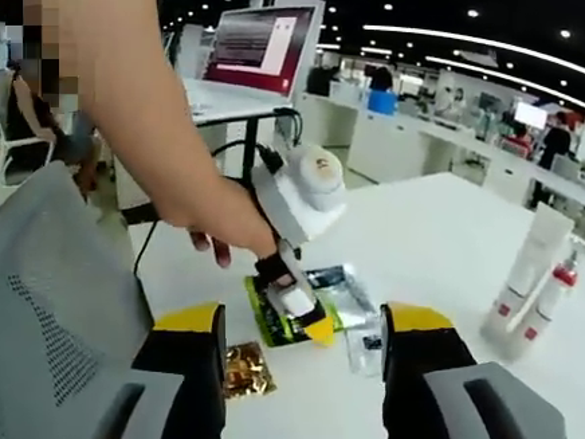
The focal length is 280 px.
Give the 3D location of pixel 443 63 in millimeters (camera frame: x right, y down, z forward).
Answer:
(2979, -2978, 4384)

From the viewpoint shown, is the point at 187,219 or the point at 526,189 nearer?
the point at 187,219

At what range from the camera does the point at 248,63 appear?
611mm

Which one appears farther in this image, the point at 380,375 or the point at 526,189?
the point at 526,189

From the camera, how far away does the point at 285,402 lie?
225mm

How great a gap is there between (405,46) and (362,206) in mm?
5330

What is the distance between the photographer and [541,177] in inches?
67.55

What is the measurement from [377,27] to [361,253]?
539.6 centimetres

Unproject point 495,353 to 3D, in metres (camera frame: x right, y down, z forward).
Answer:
(0.264, 0.191, 0.276)

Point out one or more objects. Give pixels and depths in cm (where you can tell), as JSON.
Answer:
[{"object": "pouch", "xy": [271, 330], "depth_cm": 29.9}, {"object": "laptop", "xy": [259, 47], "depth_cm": 58.6}, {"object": "grey mesh chair", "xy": [34, 322]}, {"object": "tubes", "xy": [536, 269], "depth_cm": 25.8}, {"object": "small gold packet", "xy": [247, 373], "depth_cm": 24.6}, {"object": "sachet", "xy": [365, 352], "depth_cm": 28.7}]

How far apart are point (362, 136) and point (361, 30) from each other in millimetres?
2983

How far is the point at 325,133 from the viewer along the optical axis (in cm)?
385.0

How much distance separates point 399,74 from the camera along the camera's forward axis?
4614 millimetres

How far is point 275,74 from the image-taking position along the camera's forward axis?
0.566 metres

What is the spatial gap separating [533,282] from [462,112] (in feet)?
18.361

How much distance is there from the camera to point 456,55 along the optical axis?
4216 millimetres

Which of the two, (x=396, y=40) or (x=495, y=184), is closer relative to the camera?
(x=495, y=184)

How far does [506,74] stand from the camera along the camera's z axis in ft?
12.384
